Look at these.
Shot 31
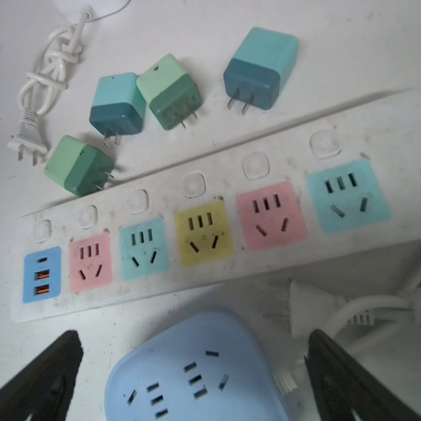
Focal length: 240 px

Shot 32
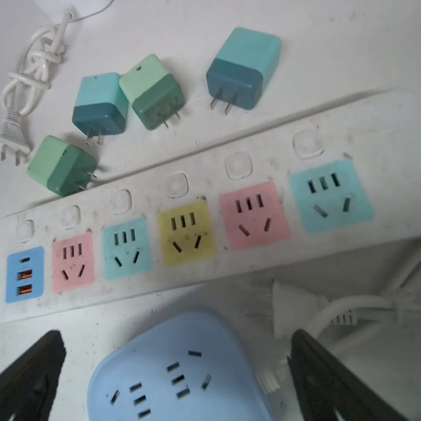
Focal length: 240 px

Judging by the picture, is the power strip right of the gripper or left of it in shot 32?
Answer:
right
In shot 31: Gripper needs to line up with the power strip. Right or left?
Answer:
right
